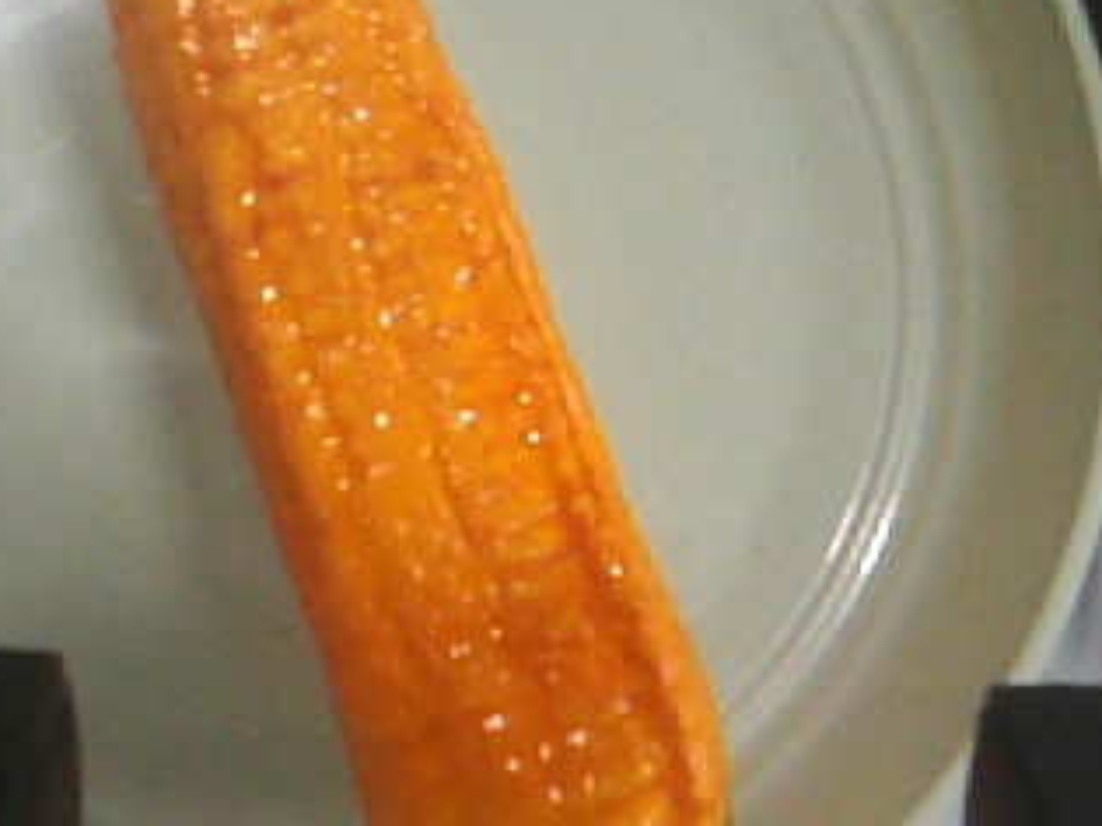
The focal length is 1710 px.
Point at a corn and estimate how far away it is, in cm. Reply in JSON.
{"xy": [526, 708], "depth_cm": 17.3}
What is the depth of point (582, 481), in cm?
18.0
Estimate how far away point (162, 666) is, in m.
0.207
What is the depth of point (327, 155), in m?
0.185
